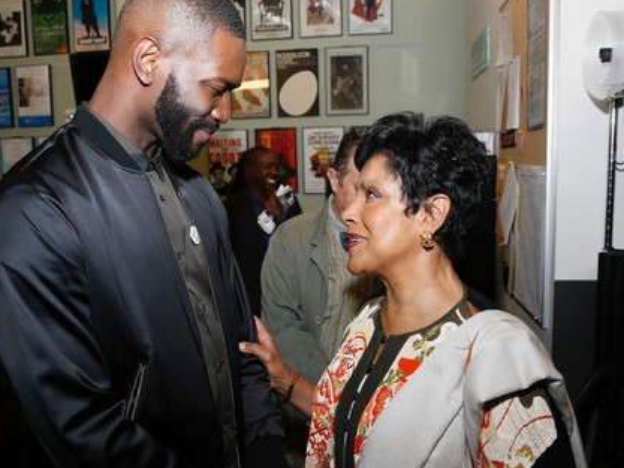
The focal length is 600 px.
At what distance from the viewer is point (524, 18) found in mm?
2475

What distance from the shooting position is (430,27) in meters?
4.45

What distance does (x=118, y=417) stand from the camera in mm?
1056

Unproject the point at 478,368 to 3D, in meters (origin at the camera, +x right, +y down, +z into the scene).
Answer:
(0.29, 0.24, 1.04)

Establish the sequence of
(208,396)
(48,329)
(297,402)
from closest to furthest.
(48,329), (208,396), (297,402)

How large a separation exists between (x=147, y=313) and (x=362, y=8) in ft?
12.8

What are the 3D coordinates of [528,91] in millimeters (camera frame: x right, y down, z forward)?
(871, -570, 2419)

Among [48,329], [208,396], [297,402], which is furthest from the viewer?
[297,402]

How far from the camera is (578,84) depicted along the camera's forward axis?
2.04 m

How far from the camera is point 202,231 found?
4.62 feet

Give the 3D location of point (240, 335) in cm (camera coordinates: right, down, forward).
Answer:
(-18, 26, 152)

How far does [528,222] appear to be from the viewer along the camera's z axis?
236 centimetres

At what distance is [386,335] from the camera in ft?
4.57

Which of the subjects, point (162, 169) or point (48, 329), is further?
point (162, 169)

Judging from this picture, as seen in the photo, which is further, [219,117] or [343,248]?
[343,248]

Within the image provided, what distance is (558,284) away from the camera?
2096 mm

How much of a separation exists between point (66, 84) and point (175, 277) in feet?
14.2

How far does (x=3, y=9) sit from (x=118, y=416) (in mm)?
4995

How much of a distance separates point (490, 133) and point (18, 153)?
3952 millimetres

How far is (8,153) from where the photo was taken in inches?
200

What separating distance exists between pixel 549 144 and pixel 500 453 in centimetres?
137

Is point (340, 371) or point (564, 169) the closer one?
point (340, 371)

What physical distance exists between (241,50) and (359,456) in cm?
89
